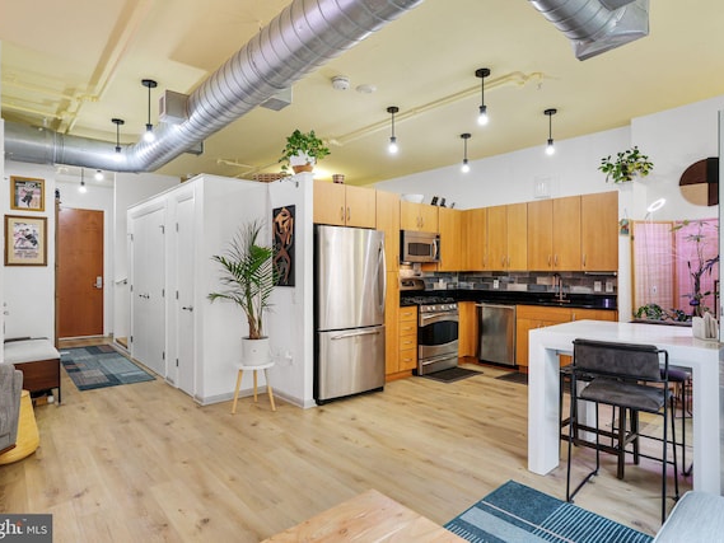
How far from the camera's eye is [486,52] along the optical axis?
346 cm

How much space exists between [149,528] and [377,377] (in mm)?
2749

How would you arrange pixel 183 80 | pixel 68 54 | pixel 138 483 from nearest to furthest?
pixel 138 483
pixel 68 54
pixel 183 80

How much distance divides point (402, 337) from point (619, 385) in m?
3.02

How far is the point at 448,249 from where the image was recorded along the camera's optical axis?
615 centimetres

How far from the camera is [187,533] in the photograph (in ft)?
7.33

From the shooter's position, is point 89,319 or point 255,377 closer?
point 255,377

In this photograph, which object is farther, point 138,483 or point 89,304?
point 89,304

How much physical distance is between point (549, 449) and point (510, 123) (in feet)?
12.2

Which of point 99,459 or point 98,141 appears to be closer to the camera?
point 99,459

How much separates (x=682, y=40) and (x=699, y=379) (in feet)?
8.52

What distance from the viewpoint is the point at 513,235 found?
5.80 metres

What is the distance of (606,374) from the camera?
238 centimetres

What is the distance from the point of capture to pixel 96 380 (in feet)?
17.2

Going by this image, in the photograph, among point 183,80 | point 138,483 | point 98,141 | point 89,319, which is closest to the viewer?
point 138,483

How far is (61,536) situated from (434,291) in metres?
4.94

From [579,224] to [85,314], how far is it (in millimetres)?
8530

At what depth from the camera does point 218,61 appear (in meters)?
3.73

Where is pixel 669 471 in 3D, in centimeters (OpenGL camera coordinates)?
(205, -133, -283)

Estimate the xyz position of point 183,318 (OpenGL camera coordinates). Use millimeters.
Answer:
(-1915, -508, -4701)

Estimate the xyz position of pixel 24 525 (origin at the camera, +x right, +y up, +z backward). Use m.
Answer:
(-1.75, -1.32, -2.28)

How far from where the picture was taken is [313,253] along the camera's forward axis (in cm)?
428

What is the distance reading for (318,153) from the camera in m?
4.38
